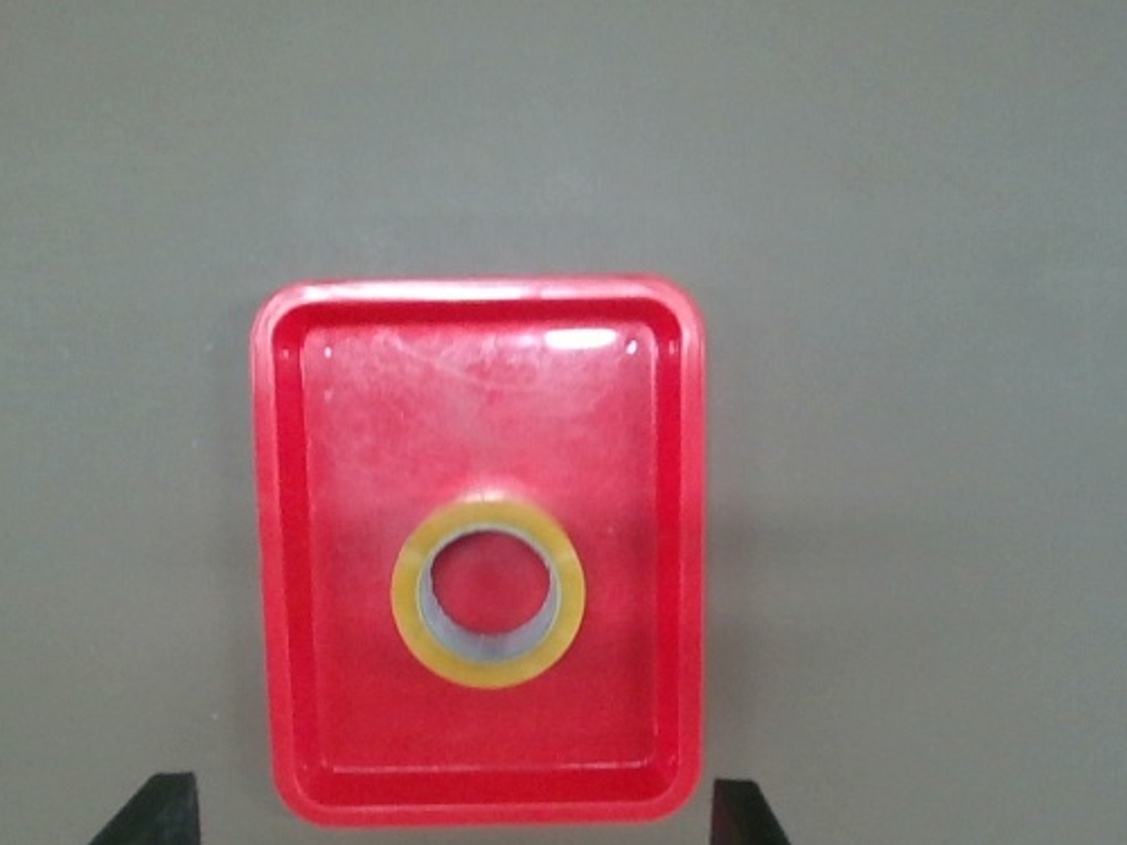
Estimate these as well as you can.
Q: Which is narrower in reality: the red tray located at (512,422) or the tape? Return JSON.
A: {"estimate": "tape"}
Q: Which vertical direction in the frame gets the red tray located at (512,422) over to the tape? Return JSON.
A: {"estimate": "down"}
